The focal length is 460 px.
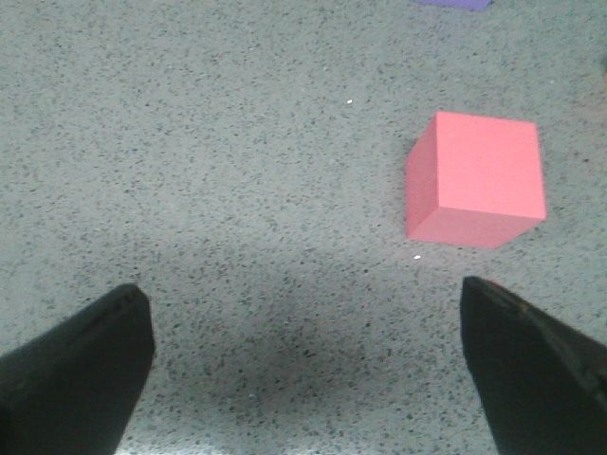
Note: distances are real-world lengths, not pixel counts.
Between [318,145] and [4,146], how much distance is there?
20.5 cm

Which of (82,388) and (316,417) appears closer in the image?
(82,388)

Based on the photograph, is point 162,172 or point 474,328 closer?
point 474,328

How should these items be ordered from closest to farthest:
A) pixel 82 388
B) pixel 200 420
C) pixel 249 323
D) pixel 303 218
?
1. pixel 82 388
2. pixel 200 420
3. pixel 249 323
4. pixel 303 218

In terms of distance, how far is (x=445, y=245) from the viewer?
307 millimetres

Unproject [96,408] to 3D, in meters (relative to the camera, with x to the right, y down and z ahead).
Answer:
(-0.036, 0.035, 0.081)

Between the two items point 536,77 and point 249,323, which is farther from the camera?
point 536,77

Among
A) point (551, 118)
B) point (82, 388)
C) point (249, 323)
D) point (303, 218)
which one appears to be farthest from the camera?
point (551, 118)

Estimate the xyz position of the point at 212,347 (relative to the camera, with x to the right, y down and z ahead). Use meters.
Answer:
(-0.053, 0.082, 0.270)

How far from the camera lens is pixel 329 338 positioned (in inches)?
10.96

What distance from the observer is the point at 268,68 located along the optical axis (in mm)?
346

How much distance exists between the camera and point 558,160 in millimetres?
340

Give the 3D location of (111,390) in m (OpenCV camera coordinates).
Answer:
(-0.035, 0.034, 0.086)

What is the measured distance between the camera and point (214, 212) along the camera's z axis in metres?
0.300

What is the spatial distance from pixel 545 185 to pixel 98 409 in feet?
1.077

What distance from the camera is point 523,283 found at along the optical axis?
0.994 ft

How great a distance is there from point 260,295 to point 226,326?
0.088 feet

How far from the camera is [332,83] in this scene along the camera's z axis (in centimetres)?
34.6

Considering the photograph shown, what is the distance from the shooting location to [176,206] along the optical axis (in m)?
0.299

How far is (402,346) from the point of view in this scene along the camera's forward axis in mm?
281

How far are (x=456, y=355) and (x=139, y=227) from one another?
209mm

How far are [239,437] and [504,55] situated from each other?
1.092 feet

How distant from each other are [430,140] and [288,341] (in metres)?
0.146
